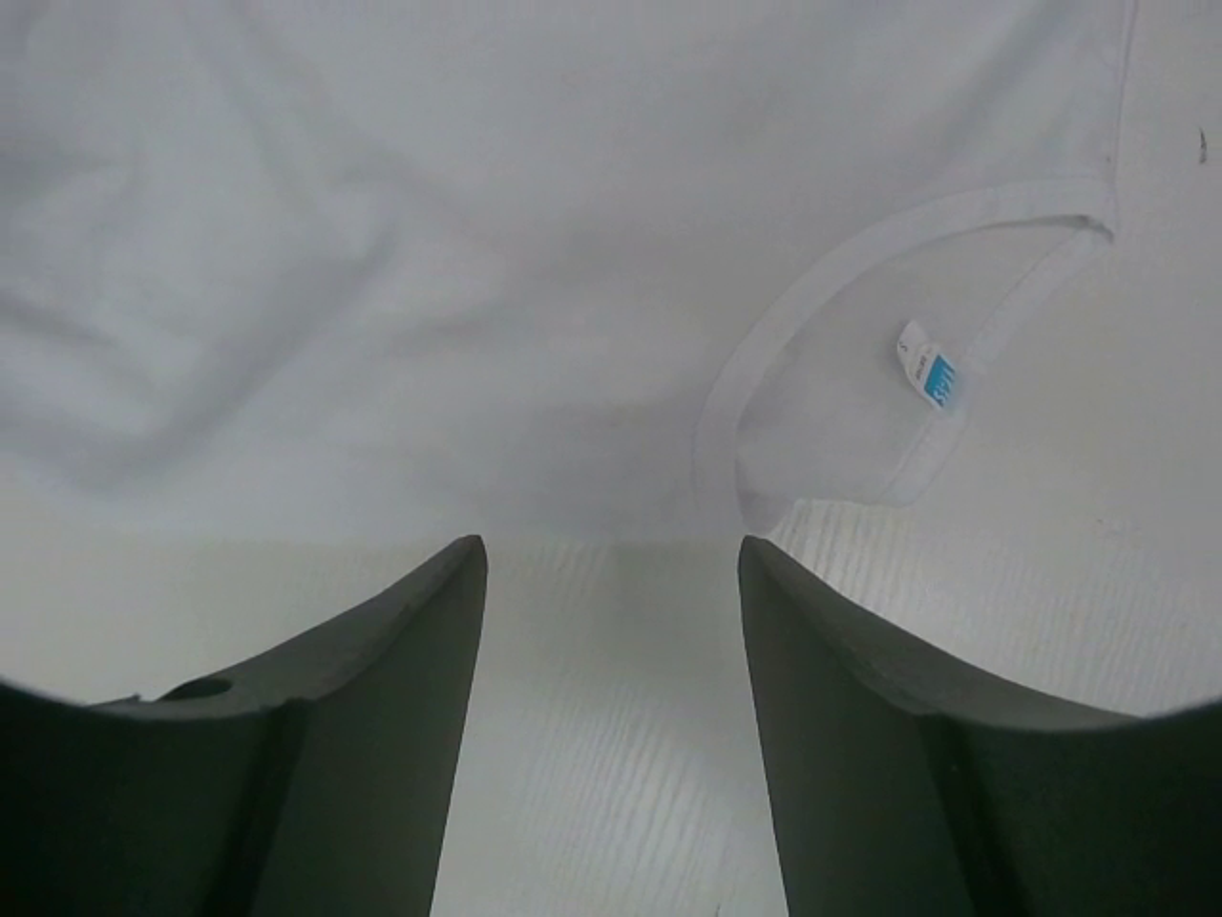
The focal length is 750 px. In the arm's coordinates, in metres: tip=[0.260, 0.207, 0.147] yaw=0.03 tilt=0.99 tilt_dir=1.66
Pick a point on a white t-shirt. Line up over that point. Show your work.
White t-shirt: at (371, 272)
Spot straight below the gripper: (647, 550)
Gap right in the picture ≈ -0.109 m
Gap up in the picture ≈ 0.111 m
Picture right, in the arm's axes = (cos(yaw), sin(yaw)) = (cos(0.03), sin(0.03)) = (1.000, 0.030)
Picture up, in the arm's axes = (-sin(yaw), cos(yaw)) = (-0.030, 1.000)
Move = gap right × picture right + gap up × picture up = -0.109 × (1.000, 0.030) + 0.111 × (-0.030, 1.000) = (-0.112, 0.108) m
New position = tip + move = (0.260, 0.207) + (-0.112, 0.108) = (0.148, 0.315) m
Length of the move = √((-0.112)² + 0.108²) = 0.156 m
Lined up already (within 0.02 m)? 0.156 ≥ 0.02, so no
